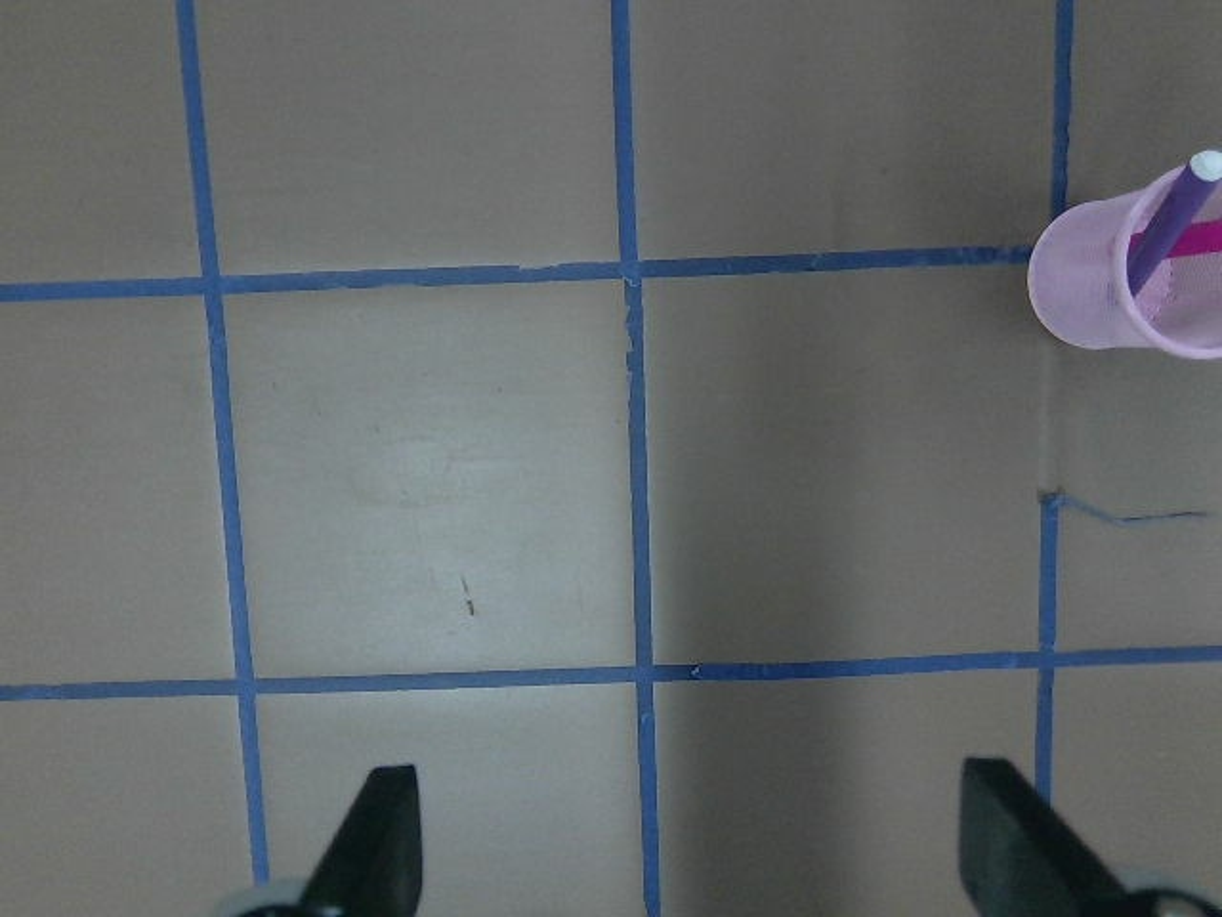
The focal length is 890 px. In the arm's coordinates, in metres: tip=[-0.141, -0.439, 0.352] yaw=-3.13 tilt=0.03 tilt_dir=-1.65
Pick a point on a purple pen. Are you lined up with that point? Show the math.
Purple pen: at (1194, 182)
Where the gripper would land: (640, 508)
Gap right in the picture ≈ 0.243 m
Gap up in the picture ≈ 0.154 m
Picture right, in the arm's axes = (cos(yaw), sin(yaw)) = (cos(-3.13), sin(-3.13)) = (-1.000, -0.012)
Picture up, in the arm's axes = (-sin(yaw), cos(yaw)) = (0.012, -1.000)
Move = gap right * picture right + gap up * picture up = 0.243 * (-1.000, -0.012) + 0.154 * (0.012, -1.000) = (-0.241, -0.157) m
Goal = tip + move = (-0.141, -0.439) + (-0.241, -0.157) = (-0.382, -0.596) m
Length of the move = sqrt((-0.241)^2 + (-0.157)^2) = 0.288 m
Lined up (within 0.02 m)? 0.288 >= 0.02, so no
